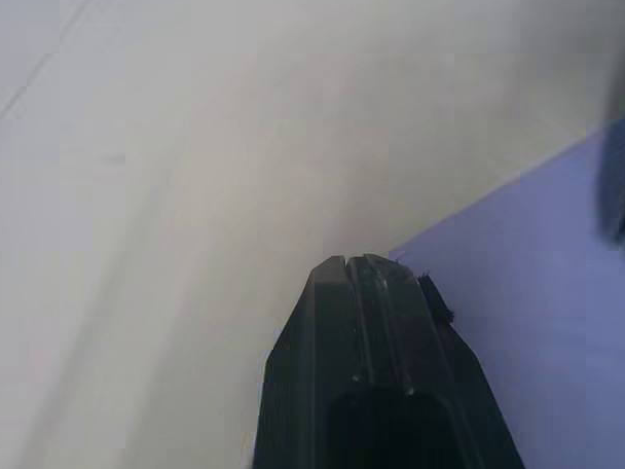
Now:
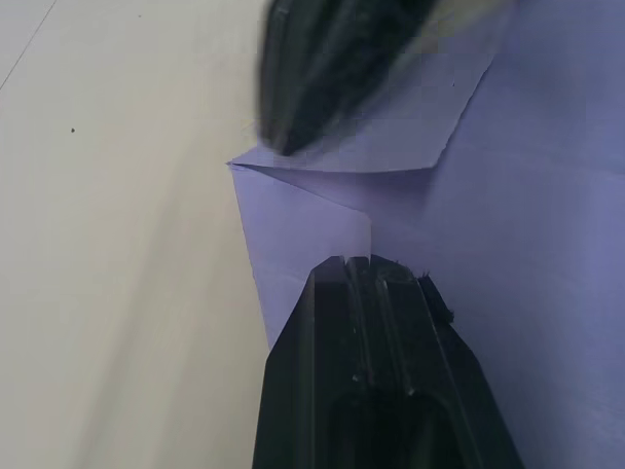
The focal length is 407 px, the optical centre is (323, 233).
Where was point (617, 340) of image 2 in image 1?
out of view
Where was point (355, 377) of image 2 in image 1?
on the gripper
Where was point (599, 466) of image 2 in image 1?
out of view
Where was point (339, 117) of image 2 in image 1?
moved
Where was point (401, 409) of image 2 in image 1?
on the gripper
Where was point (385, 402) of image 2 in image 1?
on the gripper
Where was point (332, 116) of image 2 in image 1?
moved
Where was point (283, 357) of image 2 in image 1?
on the gripper
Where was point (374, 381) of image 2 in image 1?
on the gripper
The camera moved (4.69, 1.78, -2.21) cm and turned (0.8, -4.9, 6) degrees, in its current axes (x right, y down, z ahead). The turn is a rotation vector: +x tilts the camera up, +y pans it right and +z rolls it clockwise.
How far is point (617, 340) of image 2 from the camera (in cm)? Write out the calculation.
Match in image 1: out of view, so can't triangulate
Estimated depth ≈ 7.9 cm
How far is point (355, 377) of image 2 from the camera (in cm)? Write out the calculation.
Match in image 1: it moves with the camera, so can't triangulate
Estimated depth ≈ 5.6 cm
